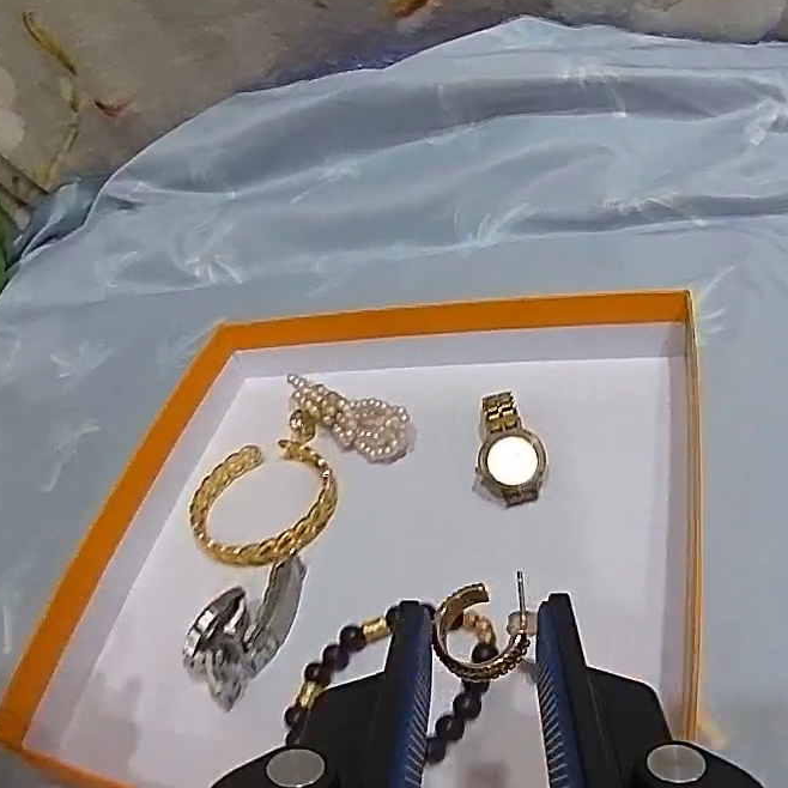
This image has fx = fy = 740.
In a left-right mirrored copy of this photo, which side shows the orange-rimmed tray at (121, 502), right or left?
Answer: right
If this photo were printed on thin paper and held up to a light, would the gold watch at (510, 454) look to the right or left of the silver watch at (241, 632) when seen from the front?
Answer: right
After swapping the positions of the silver watch at (241, 632) and the gold watch at (510, 454) in an editor, which side of the silver watch at (241, 632) is the gold watch at (510, 454) on, right or left?
Answer: left
If I flick the orange-rimmed tray at (121, 502) sideways toward whichever left-or-right border of the image is closest, does it go right or left?
Answer: left
Cropping away the upper part of the picture bit by bit, which of the gold watch at (510, 454) or the silver watch at (241, 632) is the last to remain?
Answer: the silver watch
